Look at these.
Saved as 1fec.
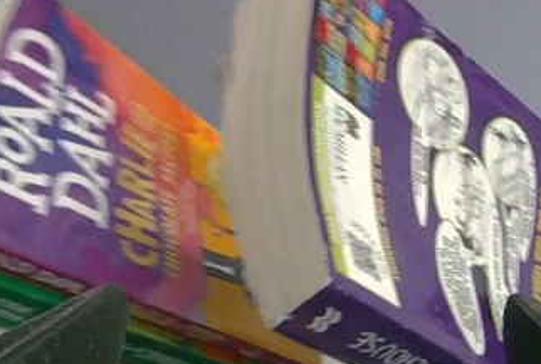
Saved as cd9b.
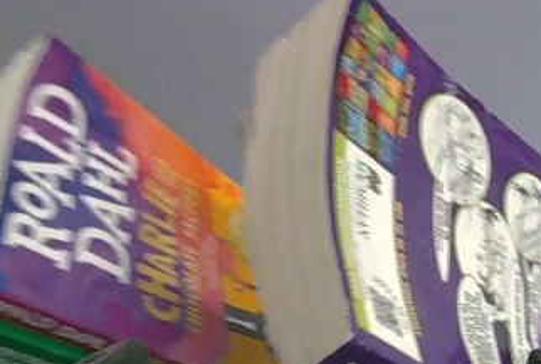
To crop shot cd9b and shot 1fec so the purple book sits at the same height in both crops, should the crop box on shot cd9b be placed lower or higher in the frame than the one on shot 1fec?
lower
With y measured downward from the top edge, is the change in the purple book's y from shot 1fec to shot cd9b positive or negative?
positive
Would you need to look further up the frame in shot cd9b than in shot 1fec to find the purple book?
no
